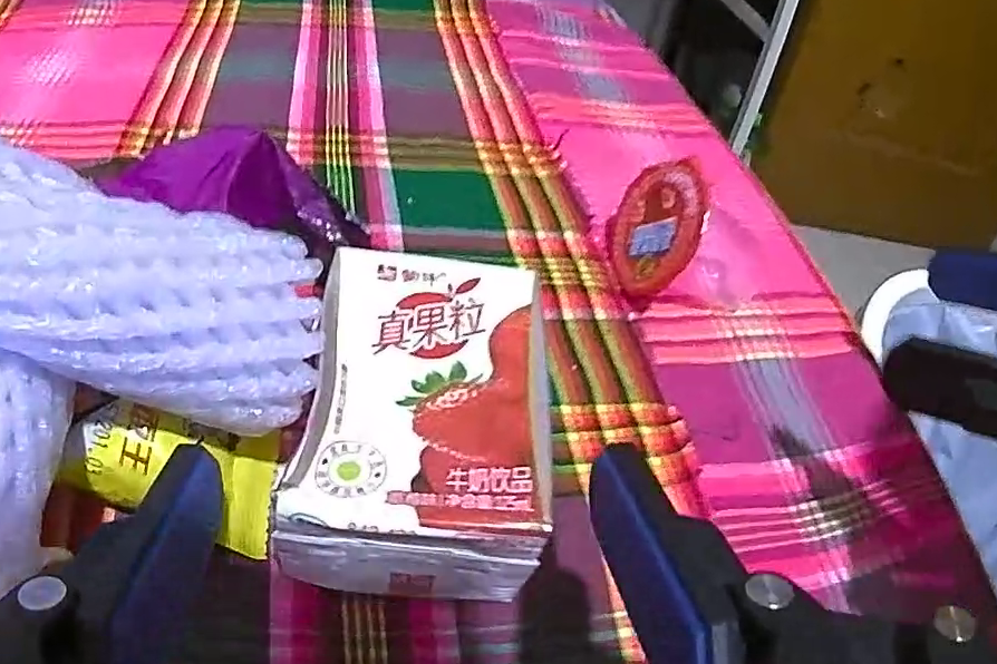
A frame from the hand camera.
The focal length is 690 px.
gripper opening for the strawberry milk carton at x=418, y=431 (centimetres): 4.7
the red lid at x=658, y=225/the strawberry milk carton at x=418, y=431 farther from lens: red lid
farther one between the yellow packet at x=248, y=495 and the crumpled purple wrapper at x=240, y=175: crumpled purple wrapper
